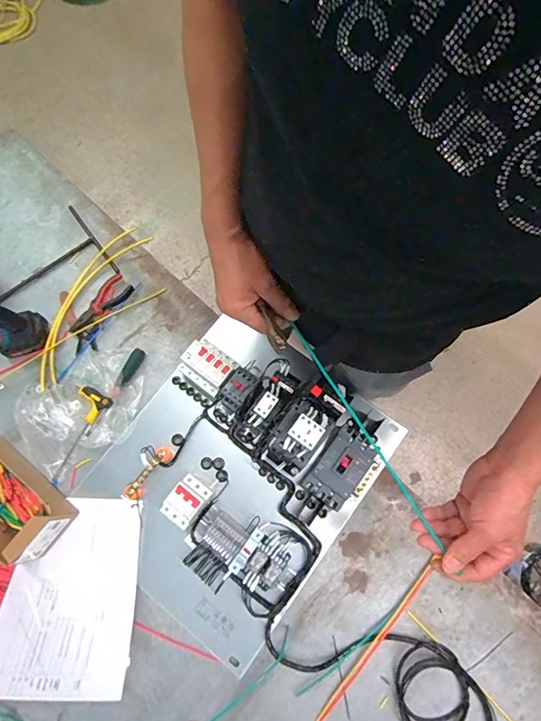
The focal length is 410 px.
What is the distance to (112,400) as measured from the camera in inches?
30.48

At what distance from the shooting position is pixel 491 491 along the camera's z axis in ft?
1.420

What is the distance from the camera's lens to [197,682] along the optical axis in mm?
679

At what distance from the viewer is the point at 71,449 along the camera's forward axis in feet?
2.502

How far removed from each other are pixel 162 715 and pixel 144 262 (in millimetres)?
809

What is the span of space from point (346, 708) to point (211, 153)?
82.7 centimetres

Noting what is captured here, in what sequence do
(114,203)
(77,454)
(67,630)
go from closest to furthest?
1. (67,630)
2. (77,454)
3. (114,203)

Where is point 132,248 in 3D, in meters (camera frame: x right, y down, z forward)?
(-0.292, -0.237, 0.875)

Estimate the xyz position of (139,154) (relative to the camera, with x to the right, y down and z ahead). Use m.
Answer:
(-0.523, -0.823, 1.652)

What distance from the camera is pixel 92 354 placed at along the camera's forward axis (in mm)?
809

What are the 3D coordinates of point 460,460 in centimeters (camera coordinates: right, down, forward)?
(61.8, 32.5, 135.2)

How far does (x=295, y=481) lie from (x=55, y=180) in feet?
2.711

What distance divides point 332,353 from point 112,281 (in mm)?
530

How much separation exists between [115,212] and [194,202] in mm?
303

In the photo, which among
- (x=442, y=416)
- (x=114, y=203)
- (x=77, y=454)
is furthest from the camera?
(x=114, y=203)

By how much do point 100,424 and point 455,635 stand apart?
0.709m

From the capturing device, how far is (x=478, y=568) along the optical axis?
438 millimetres

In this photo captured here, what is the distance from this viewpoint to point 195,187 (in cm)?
164.9

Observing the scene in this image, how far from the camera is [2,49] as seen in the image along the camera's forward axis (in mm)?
1800

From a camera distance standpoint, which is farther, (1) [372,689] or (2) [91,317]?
(2) [91,317]

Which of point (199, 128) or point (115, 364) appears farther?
point (115, 364)

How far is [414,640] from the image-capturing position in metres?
0.679

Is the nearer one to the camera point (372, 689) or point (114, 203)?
point (372, 689)
